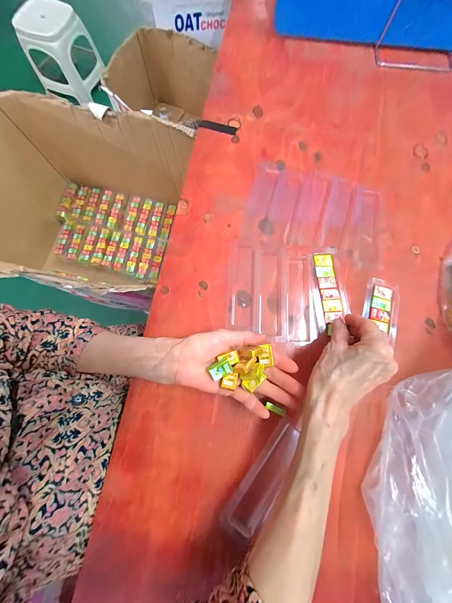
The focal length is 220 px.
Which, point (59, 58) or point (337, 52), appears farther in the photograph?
point (59, 58)

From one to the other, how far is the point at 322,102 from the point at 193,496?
677 millimetres

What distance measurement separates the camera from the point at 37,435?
0.808 ft

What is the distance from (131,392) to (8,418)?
0.115 m

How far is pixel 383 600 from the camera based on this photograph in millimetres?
203

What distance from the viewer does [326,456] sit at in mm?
197

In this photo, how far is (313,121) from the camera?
0.412 m

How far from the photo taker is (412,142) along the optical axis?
385 millimetres

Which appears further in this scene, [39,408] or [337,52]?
[337,52]

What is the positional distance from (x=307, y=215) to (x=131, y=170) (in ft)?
1.951

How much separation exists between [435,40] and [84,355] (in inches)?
33.15

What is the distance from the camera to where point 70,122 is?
21.21 inches

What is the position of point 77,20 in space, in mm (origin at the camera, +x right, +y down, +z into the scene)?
(-766, -1453, 1120)

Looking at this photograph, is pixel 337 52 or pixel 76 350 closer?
pixel 76 350

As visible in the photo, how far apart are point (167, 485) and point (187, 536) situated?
0.057 metres

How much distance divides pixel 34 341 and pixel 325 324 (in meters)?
0.379

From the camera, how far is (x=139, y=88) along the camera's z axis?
131.4cm

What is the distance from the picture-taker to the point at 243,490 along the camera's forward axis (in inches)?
9.79

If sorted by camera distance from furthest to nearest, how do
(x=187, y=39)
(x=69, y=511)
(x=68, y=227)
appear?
(x=187, y=39), (x=68, y=227), (x=69, y=511)

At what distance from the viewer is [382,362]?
21.2 centimetres

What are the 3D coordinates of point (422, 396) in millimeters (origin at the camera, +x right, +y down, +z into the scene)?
(232, 112, 256)

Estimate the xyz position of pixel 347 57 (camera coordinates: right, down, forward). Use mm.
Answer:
(248, -494, 440)

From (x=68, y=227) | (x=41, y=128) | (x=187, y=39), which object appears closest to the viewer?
(x=41, y=128)
